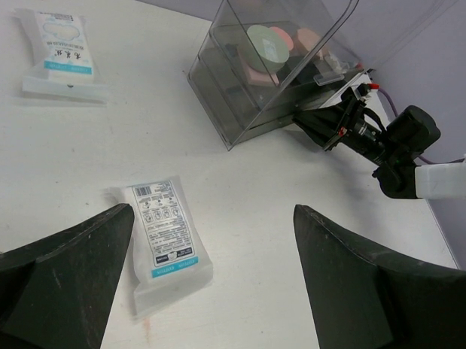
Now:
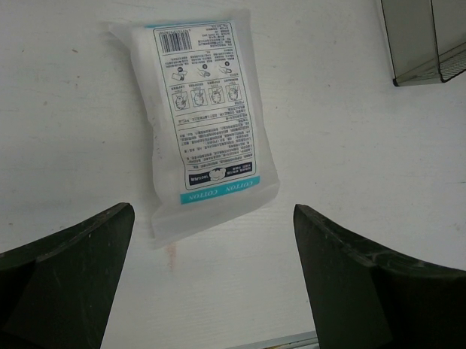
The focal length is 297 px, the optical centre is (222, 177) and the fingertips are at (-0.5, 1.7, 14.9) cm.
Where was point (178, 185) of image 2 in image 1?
[150, 265]
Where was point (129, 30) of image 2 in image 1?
[119, 189]
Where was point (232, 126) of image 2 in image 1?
[177, 228]
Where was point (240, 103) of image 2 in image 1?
[180, 216]
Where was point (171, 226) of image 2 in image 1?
[146, 299]
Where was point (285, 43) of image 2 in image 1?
[201, 189]
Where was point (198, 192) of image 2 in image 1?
[162, 268]
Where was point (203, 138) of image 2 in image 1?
[162, 235]
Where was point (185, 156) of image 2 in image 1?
[153, 247]
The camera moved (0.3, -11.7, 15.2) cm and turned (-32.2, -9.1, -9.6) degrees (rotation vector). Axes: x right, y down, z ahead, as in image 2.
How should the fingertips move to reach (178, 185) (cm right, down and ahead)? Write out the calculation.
Match in image 1: (150, 265)
Lens distortion: small
With the camera's turn undone = (150, 265) rotated by (32.2, 9.1, 9.6) degrees = (200, 85)
Disparity in y = 85 - 185 = -100 px
Pixels from centre = 85 - 177 = -92 px
Depth = (focal length · move down - pixels from centre · move ahead) / disparity = (297 · (-11.7) - (-92) · 15.2) / (-100) = (-3474.9 - (-1398.4)) / (-100) = -2076.5 / (-100) = 20.8 cm
Right of the camera = (x - centre x) · depth / focal length = (178 - 222) · 20.8 / 297 = -3.1 cm
Down from the camera = (y - centre y) · depth / focal length = (185 - 177) · 20.8 / 297 = 0.6 cm
From the fingertips = (right, down, depth) - fingertips = (-3.1, 0.6, 20.8) - (-0.5, 1.7, 14.9) = (-2.6, -1.1, 5.9) cm
Is that point where the fingertips would close? no
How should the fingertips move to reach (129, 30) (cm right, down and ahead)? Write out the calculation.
Match in image 1: (119, 189)
Lens distortion: small
With the camera's turn undone = (119, 189) rotated by (32.2, 9.1, 9.6) degrees = (173, -6)
Disparity in x = 173 - 129 = 44 px
Pixels from centre = 173 - 222 = -49 px
Depth = (focal length · move right - pixels from centre · move ahead) / disparity = (297 · 0.3 - (-49) · 15.2) / 44 = (89.1 - (-744.8)) / 44 = 833.9 / 44 = 19.0 cm
Right of the camera = (x - centre x) · depth / focal length = (129 - 222) · 19.0 / 297 = -5.9 cm
Down from the camera = (y - centre y) · depth / focal length = (30 - 177) · 19.0 / 297 = -9.4 cm
From the fingertips = (right, down, depth) - fingertips = (-5.9, -9.4, 19.0) - (-0.5, 1.7, 14.9) = (-5.4, -11.1, 4.1) cm
Is that point where the fingertips would close? no
